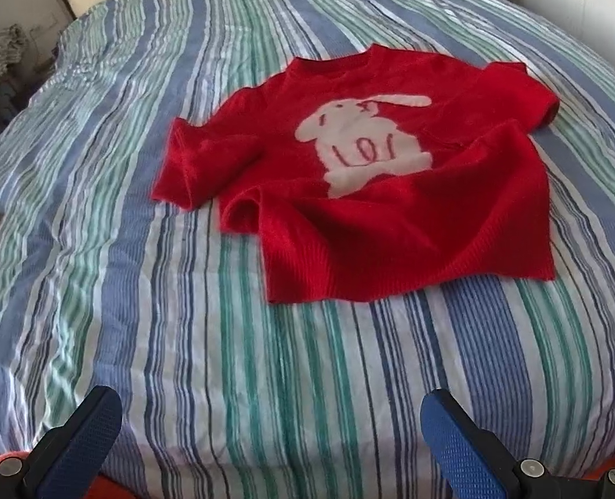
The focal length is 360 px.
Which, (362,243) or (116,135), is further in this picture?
(116,135)

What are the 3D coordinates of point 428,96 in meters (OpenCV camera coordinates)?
(0.164, -0.206, 0.429)

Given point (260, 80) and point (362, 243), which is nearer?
point (362, 243)

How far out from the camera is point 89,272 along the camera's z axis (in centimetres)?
36.2

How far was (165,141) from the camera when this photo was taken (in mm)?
493

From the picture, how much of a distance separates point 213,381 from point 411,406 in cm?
15.4

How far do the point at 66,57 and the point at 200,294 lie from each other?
5.792ft

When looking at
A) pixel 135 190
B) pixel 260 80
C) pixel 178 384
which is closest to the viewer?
pixel 178 384

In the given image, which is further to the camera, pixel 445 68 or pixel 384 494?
pixel 445 68

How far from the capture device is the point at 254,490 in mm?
233

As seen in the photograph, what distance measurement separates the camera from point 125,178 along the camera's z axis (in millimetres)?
457

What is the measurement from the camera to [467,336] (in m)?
0.252

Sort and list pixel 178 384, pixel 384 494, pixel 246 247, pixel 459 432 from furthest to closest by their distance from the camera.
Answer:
pixel 246 247, pixel 178 384, pixel 384 494, pixel 459 432

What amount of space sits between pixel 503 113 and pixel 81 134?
753 mm

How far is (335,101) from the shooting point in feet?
1.485

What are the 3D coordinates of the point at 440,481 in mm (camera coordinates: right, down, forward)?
(107, 170, 216)

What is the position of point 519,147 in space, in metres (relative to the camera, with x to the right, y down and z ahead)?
(0.223, -0.111, 0.317)

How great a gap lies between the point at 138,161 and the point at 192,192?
17.1cm

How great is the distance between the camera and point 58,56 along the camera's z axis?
1.324 metres

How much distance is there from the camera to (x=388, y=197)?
0.302 m

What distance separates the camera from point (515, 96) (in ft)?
1.232

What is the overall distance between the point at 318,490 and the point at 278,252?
0.662 feet

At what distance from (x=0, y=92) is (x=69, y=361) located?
220.5 cm
